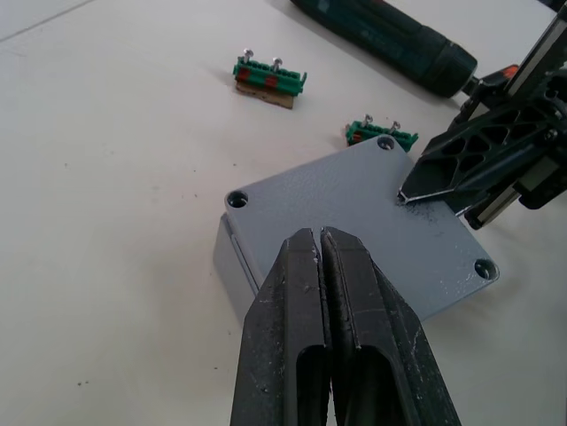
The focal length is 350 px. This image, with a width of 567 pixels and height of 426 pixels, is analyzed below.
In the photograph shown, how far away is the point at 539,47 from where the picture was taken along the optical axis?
13.4cm

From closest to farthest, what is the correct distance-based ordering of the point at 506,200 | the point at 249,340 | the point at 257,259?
1. the point at 249,340
2. the point at 257,259
3. the point at 506,200

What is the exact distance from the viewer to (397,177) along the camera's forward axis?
0.131 m

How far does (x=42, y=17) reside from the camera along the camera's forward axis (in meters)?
0.227

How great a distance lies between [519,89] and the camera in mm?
142

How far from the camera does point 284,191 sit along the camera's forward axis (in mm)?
126

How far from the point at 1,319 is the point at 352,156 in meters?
0.158

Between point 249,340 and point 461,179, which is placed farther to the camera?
point 461,179

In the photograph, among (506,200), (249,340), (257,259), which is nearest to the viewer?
(249,340)

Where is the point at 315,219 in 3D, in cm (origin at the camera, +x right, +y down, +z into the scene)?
(1.1, 0.3, 12.2)

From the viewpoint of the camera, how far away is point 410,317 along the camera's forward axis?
0.214 feet

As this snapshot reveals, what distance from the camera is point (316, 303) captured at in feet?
0.210

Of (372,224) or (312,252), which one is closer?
(312,252)

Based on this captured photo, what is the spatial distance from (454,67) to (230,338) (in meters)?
0.256

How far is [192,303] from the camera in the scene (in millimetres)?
159

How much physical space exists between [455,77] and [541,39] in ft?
0.485

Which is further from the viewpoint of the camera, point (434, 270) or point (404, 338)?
point (434, 270)

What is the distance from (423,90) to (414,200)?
211 millimetres

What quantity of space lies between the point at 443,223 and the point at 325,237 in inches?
2.37

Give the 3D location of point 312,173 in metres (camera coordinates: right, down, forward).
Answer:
(0.011, -0.014, 0.131)

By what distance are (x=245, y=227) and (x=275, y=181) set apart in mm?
22

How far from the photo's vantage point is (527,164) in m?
0.145

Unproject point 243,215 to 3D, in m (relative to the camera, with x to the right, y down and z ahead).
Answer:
(-0.014, 0.001, 0.119)
